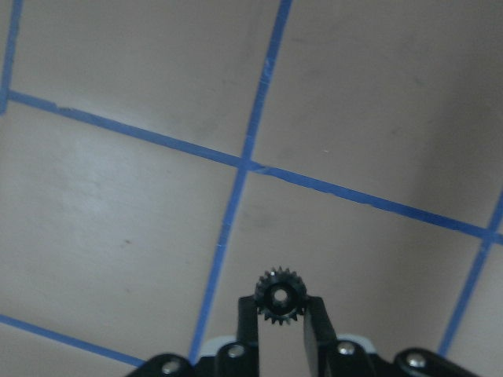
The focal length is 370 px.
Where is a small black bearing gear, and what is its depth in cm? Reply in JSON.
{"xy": [280, 296], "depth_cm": 15.2}
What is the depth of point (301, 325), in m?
0.371
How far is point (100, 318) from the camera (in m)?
0.389
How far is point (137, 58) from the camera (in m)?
0.340
